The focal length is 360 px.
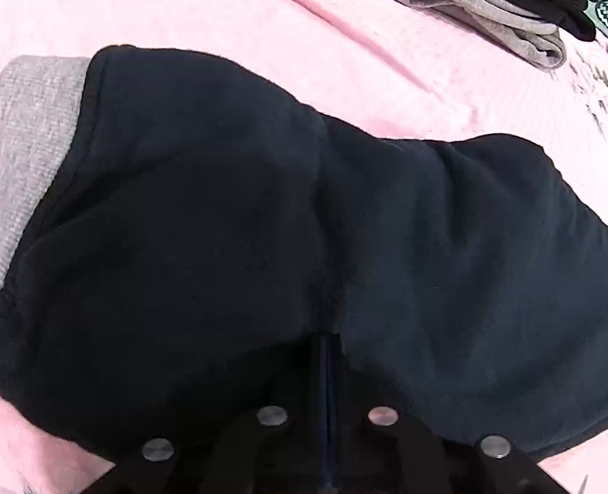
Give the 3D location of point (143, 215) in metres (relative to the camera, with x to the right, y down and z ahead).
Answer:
(-0.043, -0.009, 0.090)

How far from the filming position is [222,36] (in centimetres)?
17.6

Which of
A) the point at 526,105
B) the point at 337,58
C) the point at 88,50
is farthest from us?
the point at 526,105

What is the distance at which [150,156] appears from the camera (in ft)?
0.316

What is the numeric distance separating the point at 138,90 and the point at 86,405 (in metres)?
0.094

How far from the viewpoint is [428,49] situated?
23.8cm

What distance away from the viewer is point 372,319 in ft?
0.399

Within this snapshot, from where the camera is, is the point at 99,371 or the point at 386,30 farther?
the point at 386,30

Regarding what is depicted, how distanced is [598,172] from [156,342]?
430 mm

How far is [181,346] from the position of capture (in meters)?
0.092

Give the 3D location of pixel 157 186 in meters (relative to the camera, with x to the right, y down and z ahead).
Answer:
(-0.040, -0.017, 0.093)

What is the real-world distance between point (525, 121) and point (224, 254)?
285 mm

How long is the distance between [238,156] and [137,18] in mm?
142

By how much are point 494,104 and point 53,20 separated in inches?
12.50

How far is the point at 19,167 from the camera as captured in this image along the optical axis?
0.273 feet

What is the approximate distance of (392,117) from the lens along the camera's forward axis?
19.6cm

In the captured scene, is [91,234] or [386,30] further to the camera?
[386,30]

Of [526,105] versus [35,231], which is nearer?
[35,231]

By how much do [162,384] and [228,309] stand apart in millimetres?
28

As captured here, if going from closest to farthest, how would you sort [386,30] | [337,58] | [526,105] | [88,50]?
1. [88,50]
2. [337,58]
3. [386,30]
4. [526,105]

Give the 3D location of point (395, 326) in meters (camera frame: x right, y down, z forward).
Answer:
(0.033, 0.028, 0.126)

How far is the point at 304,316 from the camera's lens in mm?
110

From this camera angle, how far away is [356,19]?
0.716 feet
